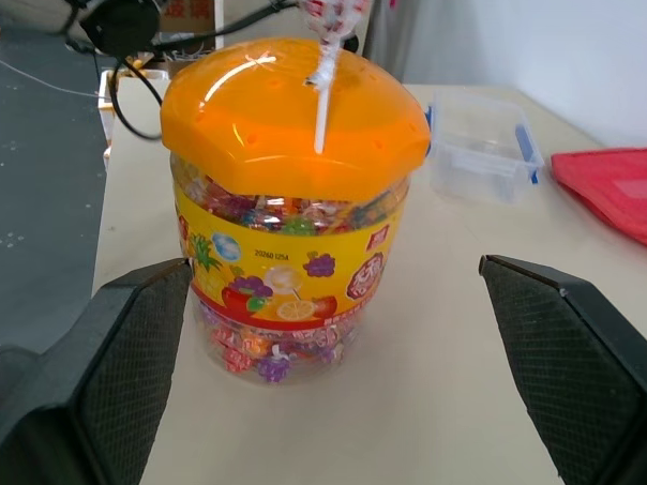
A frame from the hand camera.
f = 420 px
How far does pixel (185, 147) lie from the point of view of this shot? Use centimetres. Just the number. 19.3
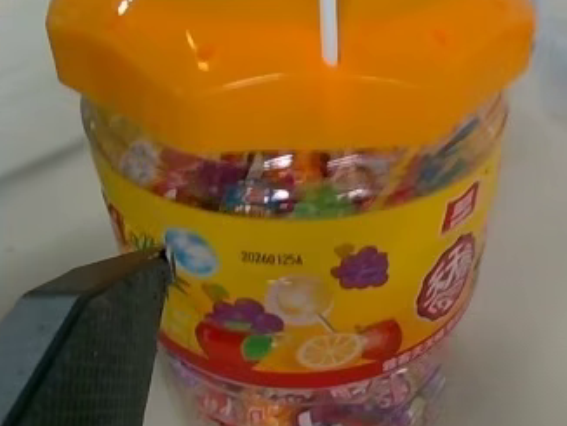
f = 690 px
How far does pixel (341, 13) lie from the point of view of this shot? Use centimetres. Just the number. 16.3
